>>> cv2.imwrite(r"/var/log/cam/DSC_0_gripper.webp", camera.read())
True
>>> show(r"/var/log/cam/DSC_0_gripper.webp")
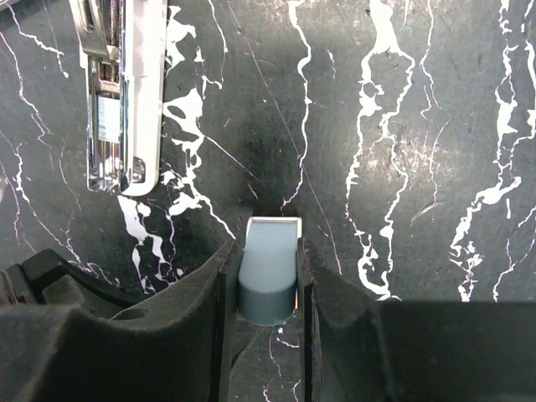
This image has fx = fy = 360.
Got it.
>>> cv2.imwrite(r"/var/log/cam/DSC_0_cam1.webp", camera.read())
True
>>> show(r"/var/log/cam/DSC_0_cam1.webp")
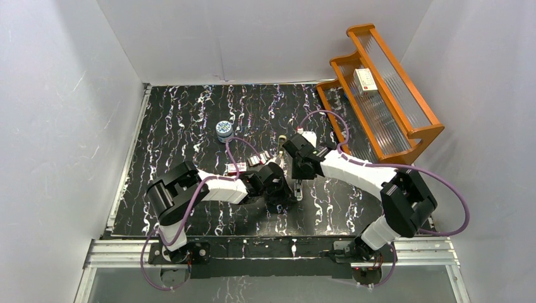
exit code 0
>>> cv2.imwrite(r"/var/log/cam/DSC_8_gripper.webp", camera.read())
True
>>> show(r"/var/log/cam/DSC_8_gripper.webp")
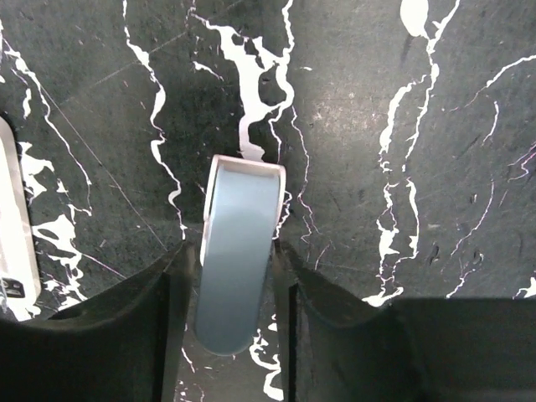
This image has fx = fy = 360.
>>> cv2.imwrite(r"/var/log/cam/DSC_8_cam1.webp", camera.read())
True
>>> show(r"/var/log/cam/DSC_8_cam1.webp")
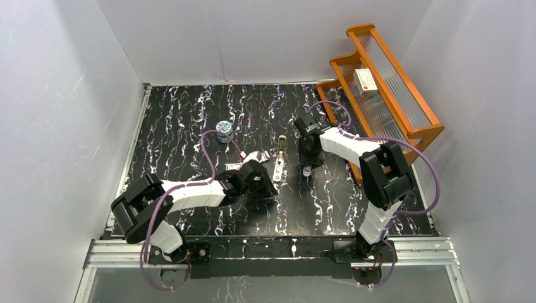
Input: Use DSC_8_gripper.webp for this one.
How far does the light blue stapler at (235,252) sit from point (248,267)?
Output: 0.7 cm
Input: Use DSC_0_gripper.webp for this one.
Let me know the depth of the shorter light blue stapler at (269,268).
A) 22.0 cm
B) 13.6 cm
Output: B
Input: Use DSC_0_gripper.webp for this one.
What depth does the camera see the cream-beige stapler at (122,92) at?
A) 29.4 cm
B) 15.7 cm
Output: B
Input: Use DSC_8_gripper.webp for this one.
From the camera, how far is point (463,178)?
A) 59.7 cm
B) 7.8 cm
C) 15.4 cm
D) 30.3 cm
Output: C
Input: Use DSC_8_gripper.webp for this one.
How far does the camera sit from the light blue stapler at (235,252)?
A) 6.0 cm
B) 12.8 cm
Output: B
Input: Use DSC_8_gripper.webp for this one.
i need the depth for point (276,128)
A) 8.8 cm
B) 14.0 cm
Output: B
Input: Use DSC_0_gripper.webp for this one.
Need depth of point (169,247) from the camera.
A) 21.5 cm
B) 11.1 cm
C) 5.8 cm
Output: A
